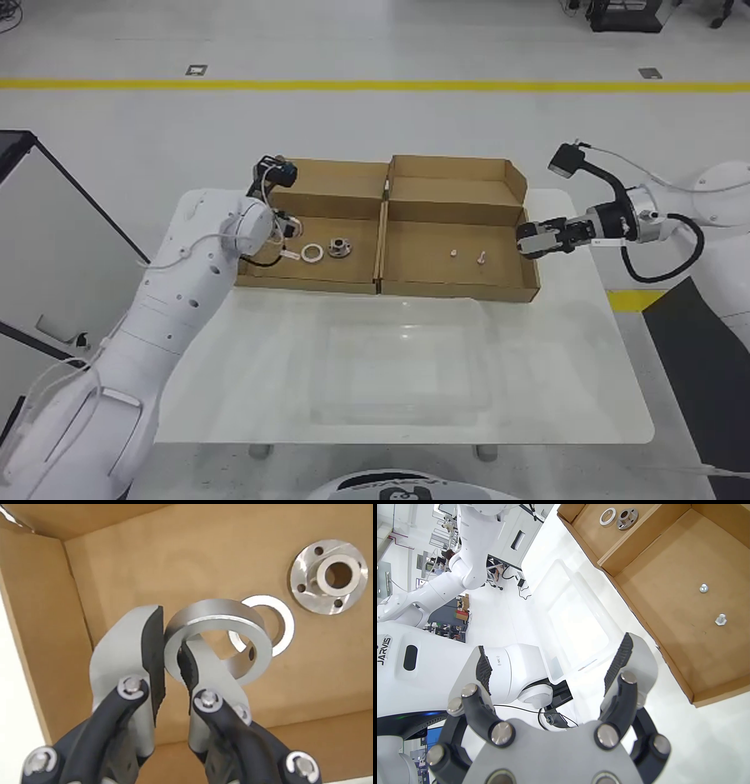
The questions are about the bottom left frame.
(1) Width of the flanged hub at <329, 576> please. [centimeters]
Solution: Just about 5.8 cm.
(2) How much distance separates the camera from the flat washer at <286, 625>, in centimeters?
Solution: Roughly 19.4 cm.
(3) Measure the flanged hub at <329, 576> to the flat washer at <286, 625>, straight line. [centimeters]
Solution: Approximately 5.0 cm.
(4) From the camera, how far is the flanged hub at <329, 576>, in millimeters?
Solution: 194 mm from the camera.
